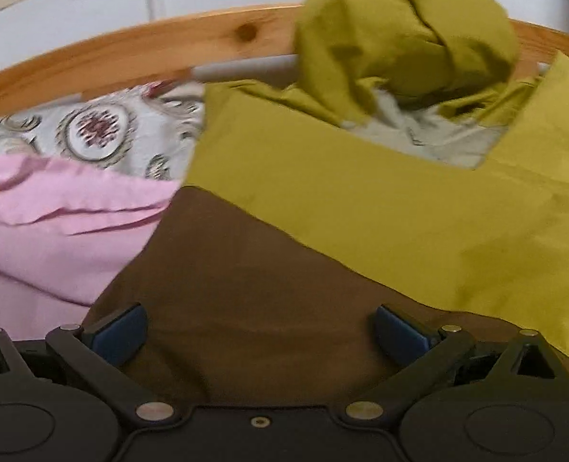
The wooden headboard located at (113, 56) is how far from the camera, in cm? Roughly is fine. 29 cm
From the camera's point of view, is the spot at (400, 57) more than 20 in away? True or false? false
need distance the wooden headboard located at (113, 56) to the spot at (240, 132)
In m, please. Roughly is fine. 0.18 m
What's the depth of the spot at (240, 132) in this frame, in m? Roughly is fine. 0.24 m
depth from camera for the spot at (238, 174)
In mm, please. 216 mm
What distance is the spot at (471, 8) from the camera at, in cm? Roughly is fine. 27 cm
